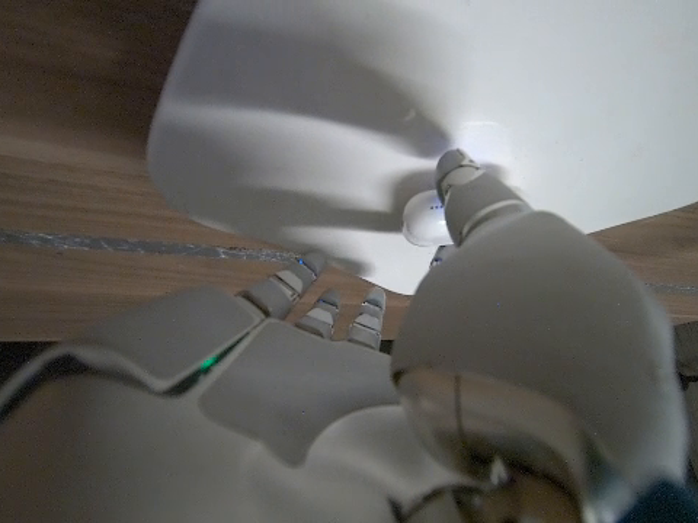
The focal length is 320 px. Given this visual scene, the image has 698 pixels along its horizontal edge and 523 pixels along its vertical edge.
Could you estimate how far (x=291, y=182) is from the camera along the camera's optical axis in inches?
5.32

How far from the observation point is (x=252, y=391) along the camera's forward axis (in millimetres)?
62

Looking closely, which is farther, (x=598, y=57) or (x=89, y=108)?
(x=89, y=108)

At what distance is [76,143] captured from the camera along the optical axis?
0.144 m

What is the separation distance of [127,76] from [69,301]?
0.837 ft

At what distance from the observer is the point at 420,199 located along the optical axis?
0.145 metres

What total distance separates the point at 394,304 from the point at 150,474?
313 millimetres

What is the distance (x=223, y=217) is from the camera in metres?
0.152

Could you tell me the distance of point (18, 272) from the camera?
24.5 centimetres

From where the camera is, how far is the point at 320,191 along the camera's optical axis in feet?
0.461

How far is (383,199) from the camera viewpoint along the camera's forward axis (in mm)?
148

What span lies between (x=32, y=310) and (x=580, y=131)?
0.419m

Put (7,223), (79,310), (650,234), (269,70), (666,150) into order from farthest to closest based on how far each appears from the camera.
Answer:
(79,310)
(650,234)
(7,223)
(666,150)
(269,70)

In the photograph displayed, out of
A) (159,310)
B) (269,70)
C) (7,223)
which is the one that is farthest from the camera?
(7,223)

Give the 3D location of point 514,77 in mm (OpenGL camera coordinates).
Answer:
(53, 54, -100)

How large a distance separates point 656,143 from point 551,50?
2.97 inches

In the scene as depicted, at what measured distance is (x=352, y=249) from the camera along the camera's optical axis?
18.8 centimetres

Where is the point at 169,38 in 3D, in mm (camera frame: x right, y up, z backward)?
(-54, 63, -108)

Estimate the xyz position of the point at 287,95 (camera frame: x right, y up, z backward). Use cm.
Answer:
(-1.8, 4.6, -10.1)

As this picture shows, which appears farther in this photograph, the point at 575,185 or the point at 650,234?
the point at 650,234

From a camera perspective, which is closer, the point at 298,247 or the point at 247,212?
the point at 247,212

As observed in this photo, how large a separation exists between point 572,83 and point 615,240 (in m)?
0.202

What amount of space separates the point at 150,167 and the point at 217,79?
47 millimetres
